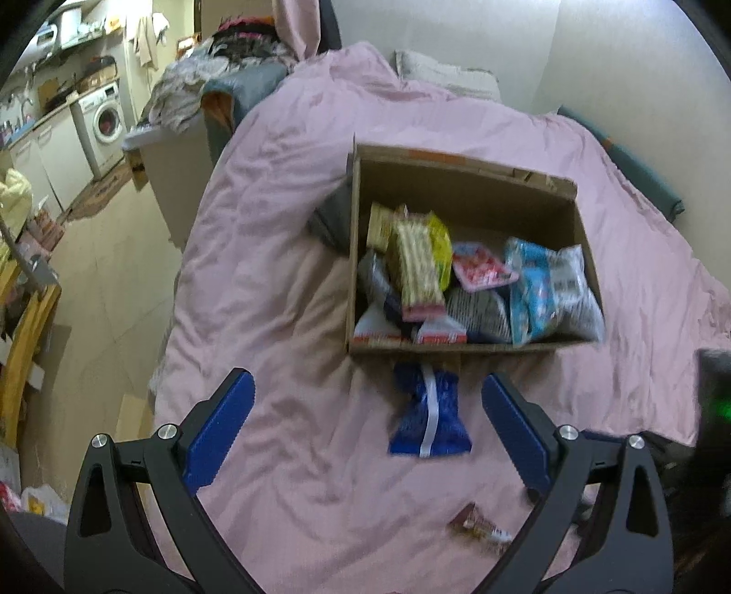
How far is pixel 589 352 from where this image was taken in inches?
11.97

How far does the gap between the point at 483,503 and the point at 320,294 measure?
0.29 metres

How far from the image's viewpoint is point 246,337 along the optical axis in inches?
10.61

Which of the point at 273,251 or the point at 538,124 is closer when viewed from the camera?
the point at 273,251

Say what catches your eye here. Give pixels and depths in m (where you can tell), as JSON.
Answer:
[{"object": "pillow", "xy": [442, 78], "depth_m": 1.132}, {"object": "cardboard box", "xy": [470, 175], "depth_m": 0.267}, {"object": "small brown-and-white snack bar", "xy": [479, 530]}, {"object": "blue packet", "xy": [428, 416], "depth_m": 0.217}, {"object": "washing machine", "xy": [103, 123]}]

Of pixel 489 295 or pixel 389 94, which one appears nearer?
pixel 489 295

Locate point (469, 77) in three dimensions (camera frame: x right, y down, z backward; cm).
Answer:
(57.7, -121.8, -116.3)

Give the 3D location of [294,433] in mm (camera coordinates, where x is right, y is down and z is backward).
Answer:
(-65, 126, -225)

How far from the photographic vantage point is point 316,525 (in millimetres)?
173

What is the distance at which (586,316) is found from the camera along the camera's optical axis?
0.21 meters

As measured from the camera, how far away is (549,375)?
0.28 meters

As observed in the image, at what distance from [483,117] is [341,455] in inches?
41.74

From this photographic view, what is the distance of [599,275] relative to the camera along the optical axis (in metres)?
0.39

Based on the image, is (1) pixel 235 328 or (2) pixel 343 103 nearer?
(1) pixel 235 328

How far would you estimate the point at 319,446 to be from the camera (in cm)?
22.0

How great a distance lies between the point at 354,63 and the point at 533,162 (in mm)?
659

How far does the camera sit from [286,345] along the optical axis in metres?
0.27

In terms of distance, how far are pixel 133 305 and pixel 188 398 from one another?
0.94 meters
